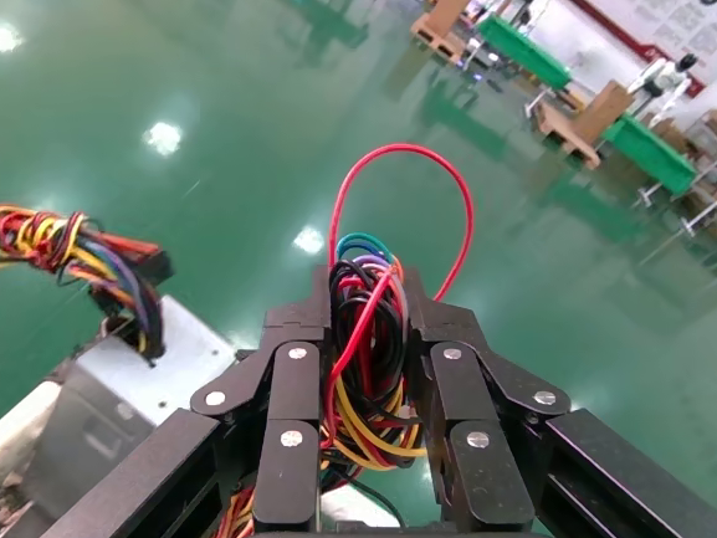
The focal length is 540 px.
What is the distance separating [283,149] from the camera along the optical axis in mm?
2681

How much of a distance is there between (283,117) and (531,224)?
192.4 cm

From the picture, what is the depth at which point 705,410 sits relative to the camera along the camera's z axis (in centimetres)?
332.1

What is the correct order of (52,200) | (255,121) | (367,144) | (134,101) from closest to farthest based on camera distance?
(52,200)
(134,101)
(255,121)
(367,144)

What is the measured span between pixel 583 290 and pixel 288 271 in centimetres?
227.8

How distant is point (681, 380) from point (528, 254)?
121.6 centimetres

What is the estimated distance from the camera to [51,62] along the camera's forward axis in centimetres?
211.1

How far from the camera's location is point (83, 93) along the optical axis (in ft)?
6.881

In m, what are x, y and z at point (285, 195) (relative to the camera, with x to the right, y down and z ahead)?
(-0.330, -0.327, 2.418)

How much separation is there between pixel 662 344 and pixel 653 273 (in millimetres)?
1038

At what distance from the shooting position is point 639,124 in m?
4.886

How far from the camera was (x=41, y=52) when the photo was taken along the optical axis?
2118 millimetres

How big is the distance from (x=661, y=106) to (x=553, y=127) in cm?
92.6

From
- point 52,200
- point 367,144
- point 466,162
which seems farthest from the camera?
point 466,162

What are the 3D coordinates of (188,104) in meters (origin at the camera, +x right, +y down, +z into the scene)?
(-0.788, -0.758, 2.473)

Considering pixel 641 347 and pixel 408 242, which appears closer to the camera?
pixel 408 242

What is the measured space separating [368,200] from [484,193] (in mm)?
1222

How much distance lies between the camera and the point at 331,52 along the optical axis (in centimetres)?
395.9

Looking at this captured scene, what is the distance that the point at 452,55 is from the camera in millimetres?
5629

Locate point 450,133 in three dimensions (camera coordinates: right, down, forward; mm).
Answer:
(691, -1025, 4160)

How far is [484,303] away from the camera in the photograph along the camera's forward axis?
2758 millimetres

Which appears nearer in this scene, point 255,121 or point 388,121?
point 255,121
